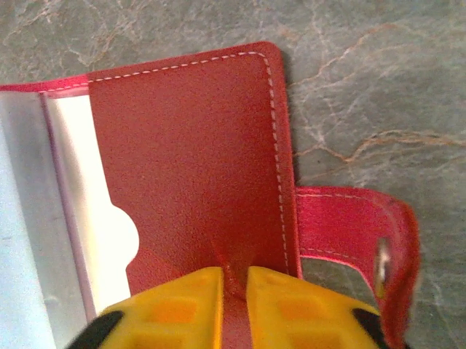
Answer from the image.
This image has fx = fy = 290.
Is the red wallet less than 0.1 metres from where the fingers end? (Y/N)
Y

